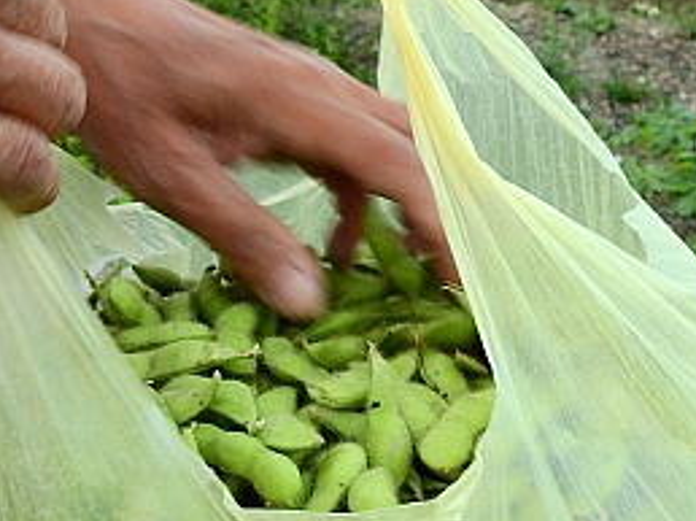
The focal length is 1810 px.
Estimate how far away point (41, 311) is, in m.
0.527
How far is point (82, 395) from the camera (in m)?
0.529
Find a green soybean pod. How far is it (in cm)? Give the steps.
Pixel: (387, 425)
Edge pixels: (376, 352), (397, 487)
Size in pixels = √((397 - 376)² + (487 - 352)²) = 137 px
Actual size ≈ 4.4 cm
Depth = focal length · actual size / size in pixels = 1810 · 4.4 / 137 = 58.1 cm
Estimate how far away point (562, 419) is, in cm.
55.6
